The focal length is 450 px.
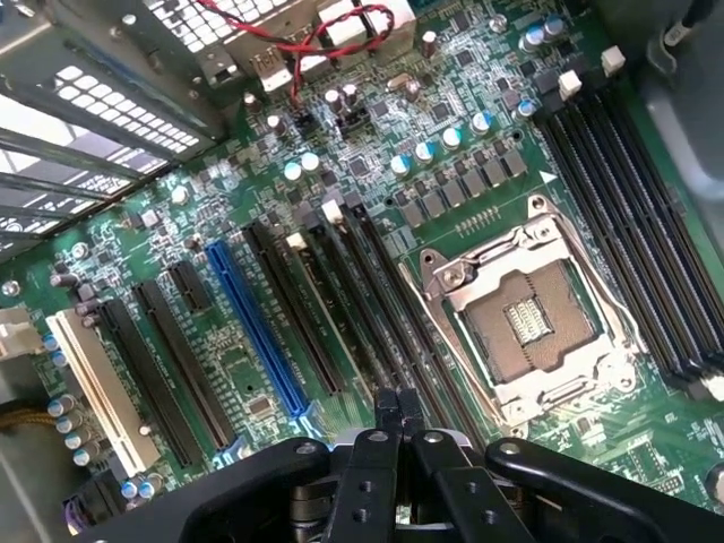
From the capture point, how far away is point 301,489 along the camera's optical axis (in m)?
0.097

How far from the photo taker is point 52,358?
0.217 metres

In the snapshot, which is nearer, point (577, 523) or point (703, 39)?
point (577, 523)

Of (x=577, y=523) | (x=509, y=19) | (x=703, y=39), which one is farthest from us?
(x=509, y=19)

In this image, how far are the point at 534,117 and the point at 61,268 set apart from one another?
24.0 cm

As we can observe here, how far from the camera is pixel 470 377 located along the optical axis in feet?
0.676

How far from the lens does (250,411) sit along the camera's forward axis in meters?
0.220

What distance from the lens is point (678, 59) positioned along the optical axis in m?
0.178

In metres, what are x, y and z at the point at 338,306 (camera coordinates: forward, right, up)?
(0.212, -0.011, -0.014)

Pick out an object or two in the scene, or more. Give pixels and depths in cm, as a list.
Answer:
- open metal CPU socket (532, 328): 20.9 cm

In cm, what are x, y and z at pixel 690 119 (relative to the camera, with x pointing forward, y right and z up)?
(18.8, 14.0, 6.7)

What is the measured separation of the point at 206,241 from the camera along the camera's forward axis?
0.715ft

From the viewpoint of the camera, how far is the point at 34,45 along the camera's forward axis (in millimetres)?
108

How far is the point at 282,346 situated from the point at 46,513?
0.430ft

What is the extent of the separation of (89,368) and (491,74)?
0.233 m

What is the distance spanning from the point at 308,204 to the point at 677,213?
0.550 feet

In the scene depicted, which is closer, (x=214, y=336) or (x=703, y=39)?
(x=703, y=39)

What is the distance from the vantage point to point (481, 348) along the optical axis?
0.210 m
